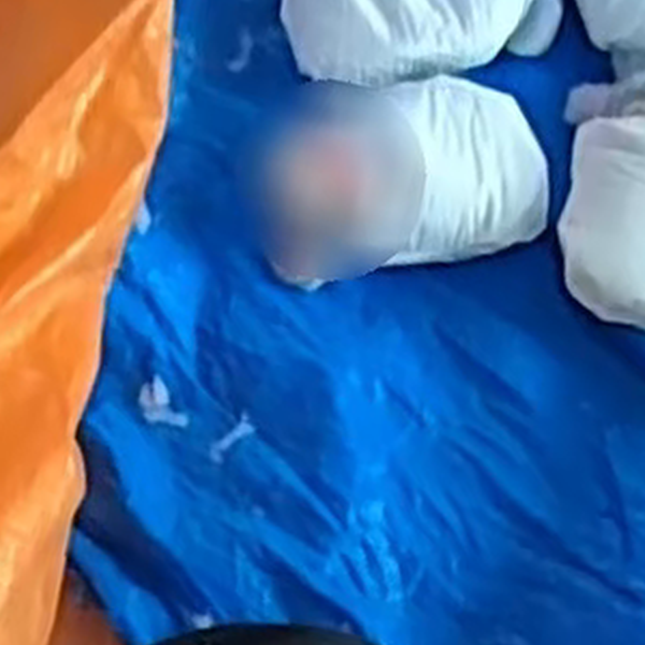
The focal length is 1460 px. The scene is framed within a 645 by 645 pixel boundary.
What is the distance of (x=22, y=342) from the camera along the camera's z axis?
0.795 m

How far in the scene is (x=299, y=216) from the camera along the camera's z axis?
954 millimetres

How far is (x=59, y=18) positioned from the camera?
85.7 cm

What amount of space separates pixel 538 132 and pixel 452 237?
11.0 centimetres

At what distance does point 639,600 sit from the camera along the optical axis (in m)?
0.817

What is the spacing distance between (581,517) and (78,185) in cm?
35.2

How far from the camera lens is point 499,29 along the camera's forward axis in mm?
993

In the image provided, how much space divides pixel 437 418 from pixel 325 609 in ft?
0.474

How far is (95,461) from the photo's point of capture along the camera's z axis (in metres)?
0.868

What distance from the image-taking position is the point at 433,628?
33.30 inches

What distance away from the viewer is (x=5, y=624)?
69.2 centimetres

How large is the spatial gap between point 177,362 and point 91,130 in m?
0.158

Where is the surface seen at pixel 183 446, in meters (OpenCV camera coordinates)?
(-0.085, 0.076, 0.891)

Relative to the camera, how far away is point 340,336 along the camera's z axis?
3.034 feet

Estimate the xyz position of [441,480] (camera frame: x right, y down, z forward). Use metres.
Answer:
(0.073, 0.096, 0.887)

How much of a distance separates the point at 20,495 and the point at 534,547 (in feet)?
1.054

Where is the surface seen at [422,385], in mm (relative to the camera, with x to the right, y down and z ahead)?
(63, 40, 915)

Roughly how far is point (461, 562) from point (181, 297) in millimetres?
246
